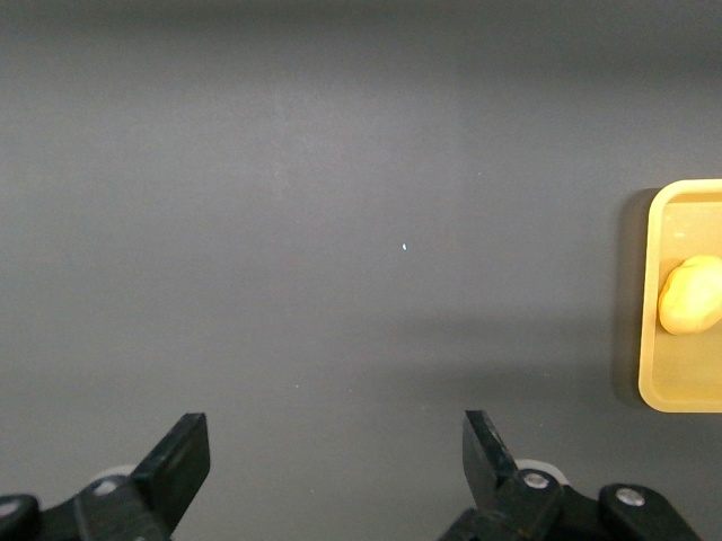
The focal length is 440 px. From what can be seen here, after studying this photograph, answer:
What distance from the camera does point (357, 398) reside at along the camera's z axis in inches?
21.28

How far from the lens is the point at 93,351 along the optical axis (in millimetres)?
554

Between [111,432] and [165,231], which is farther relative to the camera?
[111,432]

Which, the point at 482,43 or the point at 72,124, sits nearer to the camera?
the point at 482,43

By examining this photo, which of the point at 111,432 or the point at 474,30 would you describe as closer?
the point at 474,30

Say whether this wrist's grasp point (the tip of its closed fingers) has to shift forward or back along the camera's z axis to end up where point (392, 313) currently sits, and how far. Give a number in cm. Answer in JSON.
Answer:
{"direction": "forward", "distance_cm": 36.2}

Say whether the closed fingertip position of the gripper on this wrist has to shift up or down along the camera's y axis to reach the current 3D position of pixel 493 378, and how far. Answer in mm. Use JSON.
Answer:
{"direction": "down", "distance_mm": 62}

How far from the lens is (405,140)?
0.502 m

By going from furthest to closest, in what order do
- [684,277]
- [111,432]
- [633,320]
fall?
[111,432] → [633,320] → [684,277]

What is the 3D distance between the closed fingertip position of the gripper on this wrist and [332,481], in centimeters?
44.1

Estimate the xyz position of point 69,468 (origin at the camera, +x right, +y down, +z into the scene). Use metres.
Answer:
(-0.392, 0.256, 0.575)

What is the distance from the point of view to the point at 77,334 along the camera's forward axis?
55.2cm

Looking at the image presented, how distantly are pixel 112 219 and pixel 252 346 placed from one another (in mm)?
232

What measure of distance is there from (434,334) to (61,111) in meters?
0.523

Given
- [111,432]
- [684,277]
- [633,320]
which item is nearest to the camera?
[684,277]

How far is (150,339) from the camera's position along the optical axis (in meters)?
0.547

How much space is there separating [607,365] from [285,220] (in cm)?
42.1

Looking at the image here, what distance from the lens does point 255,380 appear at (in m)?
0.545

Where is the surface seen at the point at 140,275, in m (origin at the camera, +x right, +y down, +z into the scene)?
(-0.277, 0.000, 0.538)

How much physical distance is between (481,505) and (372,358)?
419 millimetres

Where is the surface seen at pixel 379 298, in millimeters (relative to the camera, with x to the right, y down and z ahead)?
(18, 27, 524)

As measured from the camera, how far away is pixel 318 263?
52.4 centimetres

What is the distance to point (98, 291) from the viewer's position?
544 millimetres

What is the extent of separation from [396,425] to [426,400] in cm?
5.0

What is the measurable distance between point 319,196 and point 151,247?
0.217 metres

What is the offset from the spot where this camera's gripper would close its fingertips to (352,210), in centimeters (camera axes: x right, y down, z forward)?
(-0.4, -13.9, 35.0)

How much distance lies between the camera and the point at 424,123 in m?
0.499
